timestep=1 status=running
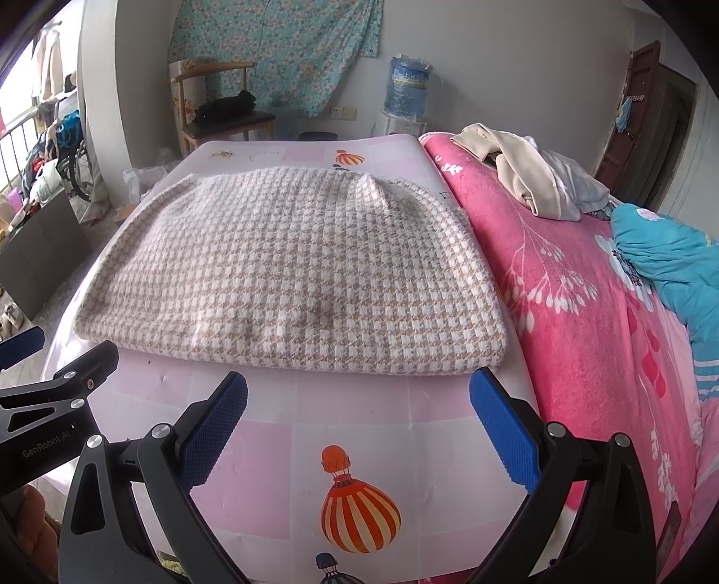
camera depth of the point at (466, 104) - 144.6 centimeters
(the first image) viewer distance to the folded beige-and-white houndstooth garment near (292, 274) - 24.2 centimeters
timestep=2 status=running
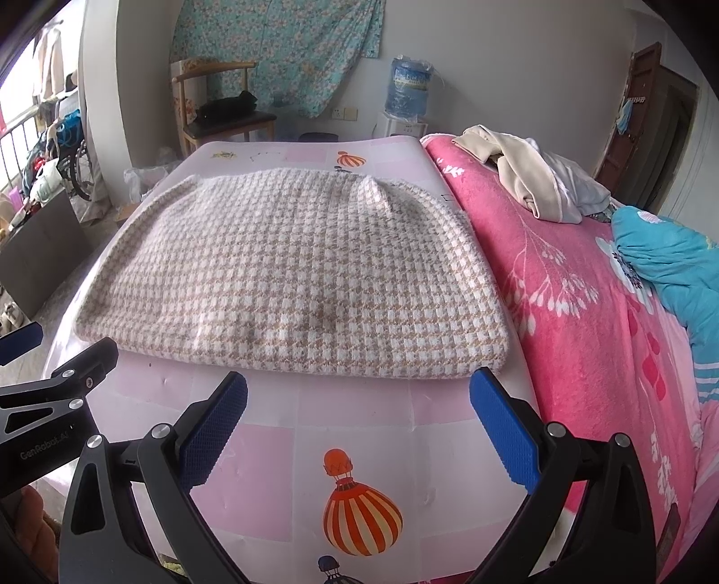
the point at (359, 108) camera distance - 149.7 centimeters
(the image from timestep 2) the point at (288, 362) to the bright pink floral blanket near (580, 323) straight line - 32.4 centimeters
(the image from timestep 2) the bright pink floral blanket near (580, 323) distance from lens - 25.4 centimeters
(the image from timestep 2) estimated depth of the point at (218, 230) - 26.3 centimeters
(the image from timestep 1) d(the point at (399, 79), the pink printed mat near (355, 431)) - 168.3 centimeters
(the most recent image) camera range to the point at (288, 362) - 21.8 centimeters
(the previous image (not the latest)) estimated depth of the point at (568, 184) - 46.3 centimeters
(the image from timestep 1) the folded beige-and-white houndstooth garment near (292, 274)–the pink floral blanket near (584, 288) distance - 38.1 centimeters
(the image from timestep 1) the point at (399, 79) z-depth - 119.9 centimeters
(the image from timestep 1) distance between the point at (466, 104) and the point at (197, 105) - 171.7 centimeters
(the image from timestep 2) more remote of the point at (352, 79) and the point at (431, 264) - The point at (352, 79)
